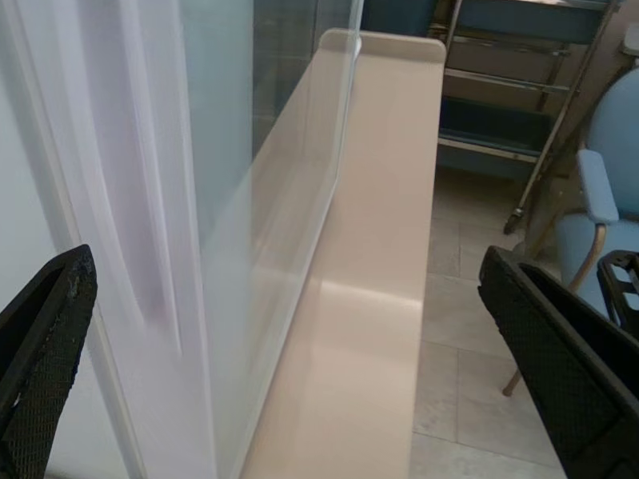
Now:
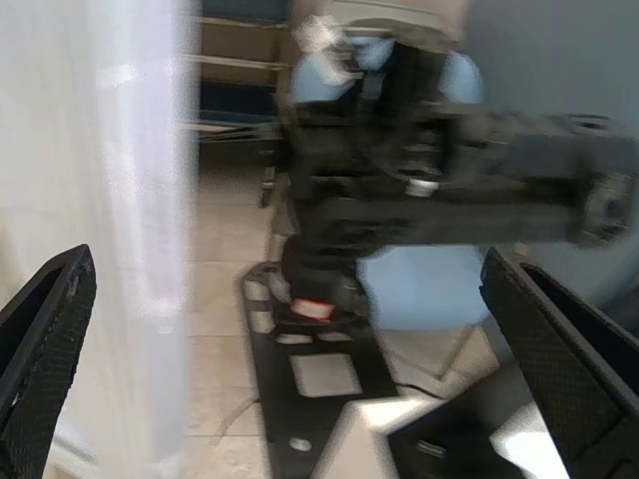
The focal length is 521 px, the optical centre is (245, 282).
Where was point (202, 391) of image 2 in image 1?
[437, 395]
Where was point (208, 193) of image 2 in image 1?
[449, 212]
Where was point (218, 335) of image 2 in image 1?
[455, 347]
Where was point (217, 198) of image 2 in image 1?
[458, 218]
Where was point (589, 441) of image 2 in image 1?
on the gripper
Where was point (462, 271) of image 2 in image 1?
out of view
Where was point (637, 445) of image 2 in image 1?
on the gripper
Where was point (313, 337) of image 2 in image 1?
out of view
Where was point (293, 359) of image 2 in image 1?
out of view
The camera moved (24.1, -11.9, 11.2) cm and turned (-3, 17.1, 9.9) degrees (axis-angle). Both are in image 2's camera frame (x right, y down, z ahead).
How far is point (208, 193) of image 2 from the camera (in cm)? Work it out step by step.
In image 1: (449, 212)
Lens distortion: small
With the camera's turn undone = (449, 212) rotated by (3, -17.1, -9.9) degrees = (270, 170)
Disparity in x = 270 - 208 = 62 px
Pixels from centre = 270 - 245 = 25 px
Depth = (focal length * move right - pixels from centre * move ahead) / disparity = (521 * 24.1 - 25 * 11.2) / 62 = (12556.1 - 280) / 62 = 12276.1 / 62 = 198.0 cm
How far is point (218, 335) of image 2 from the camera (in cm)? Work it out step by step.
In image 1: (455, 347)
Lens distortion: small
With the camera's turn undone = (455, 347) rotated by (3, -17.1, -9.9) degrees = (294, 294)
Disparity in x = 294 - 218 = 76 px
Pixels from centre = 294 - 245 = 49 px
Depth = (focal length * move right - pixels from centre * move ahead) / disparity = (521 * 24.1 - 49 * 11.2) / 76 = (12556.1 - 548.8) / 76 = 12007.3 / 76 = 158.0 cm
